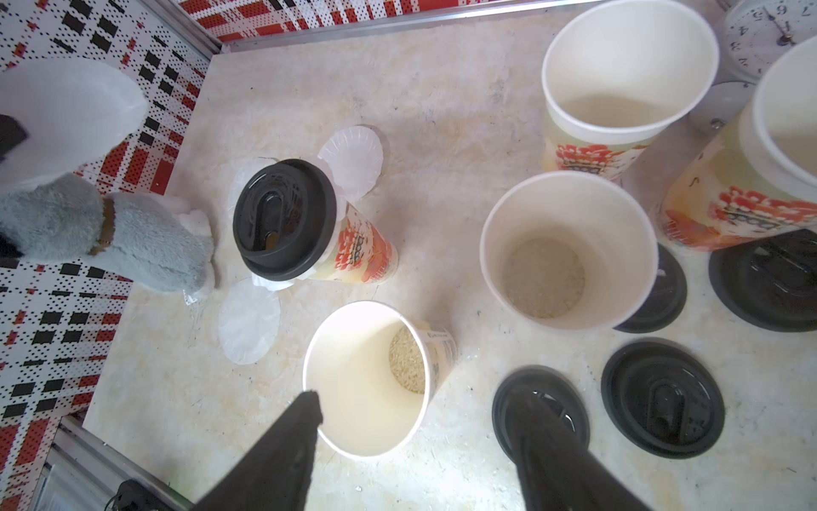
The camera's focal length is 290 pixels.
Q1. In the real world, how wide is the black lid?
A1. 0.080 meters

Q2. Using depth, how far is the table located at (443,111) from the black lid located at (283,217)?
A2. 0.291 meters

